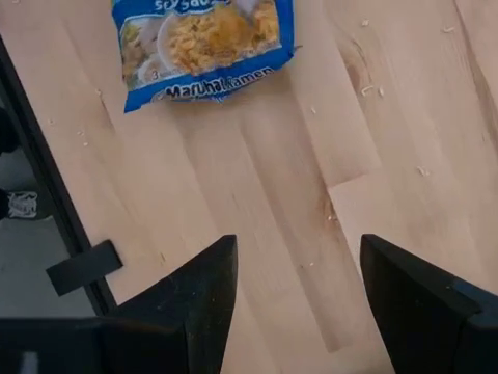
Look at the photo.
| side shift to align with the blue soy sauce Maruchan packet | Left 6 centimetres |
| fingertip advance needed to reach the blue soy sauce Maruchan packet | 15 centimetres |
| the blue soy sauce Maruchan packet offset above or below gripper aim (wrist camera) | Up 7 centimetres |
